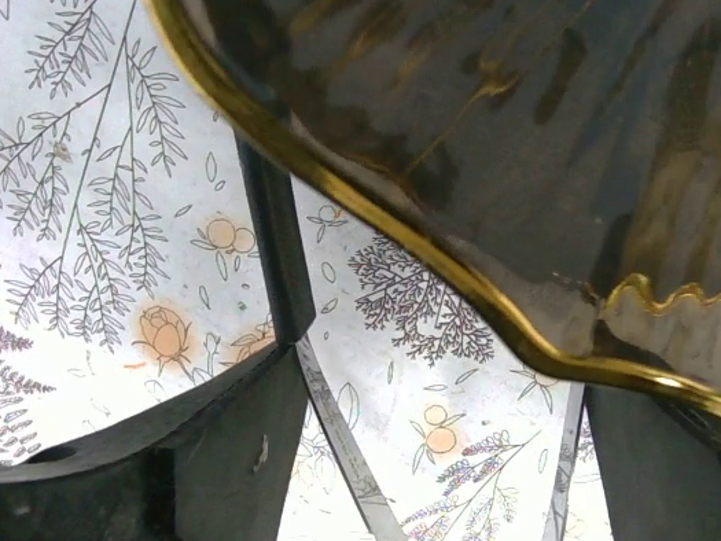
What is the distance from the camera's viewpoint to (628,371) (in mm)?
111

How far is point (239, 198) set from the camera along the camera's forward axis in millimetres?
200

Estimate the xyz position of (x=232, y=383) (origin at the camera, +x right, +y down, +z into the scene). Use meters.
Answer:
(-0.023, 0.021, 0.112)

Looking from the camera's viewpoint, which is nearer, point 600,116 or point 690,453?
point 690,453

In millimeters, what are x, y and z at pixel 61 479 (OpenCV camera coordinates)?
(-30, 22, 66)

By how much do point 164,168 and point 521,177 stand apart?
0.114m

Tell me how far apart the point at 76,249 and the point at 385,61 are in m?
0.124

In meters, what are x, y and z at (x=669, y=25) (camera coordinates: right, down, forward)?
(0.086, -0.068, 0.154)

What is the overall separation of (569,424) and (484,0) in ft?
0.473

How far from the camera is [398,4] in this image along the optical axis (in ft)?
0.542

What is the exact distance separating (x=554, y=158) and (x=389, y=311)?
0.246 feet

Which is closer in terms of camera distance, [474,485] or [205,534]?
[205,534]

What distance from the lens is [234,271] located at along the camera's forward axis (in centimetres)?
20.9

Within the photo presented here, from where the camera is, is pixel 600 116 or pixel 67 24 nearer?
pixel 600 116

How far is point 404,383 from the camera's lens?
0.695ft

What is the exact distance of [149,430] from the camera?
9.1 cm

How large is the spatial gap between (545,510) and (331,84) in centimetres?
17.2

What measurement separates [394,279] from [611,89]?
3.53 inches

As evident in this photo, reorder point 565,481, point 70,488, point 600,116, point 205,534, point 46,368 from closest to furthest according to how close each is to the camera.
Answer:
point 70,488 → point 205,534 → point 600,116 → point 565,481 → point 46,368

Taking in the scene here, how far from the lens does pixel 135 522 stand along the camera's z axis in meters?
0.073

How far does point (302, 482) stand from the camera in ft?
0.766

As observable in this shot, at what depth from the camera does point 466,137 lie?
0.171 meters

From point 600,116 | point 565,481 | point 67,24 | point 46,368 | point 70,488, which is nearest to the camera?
point 70,488
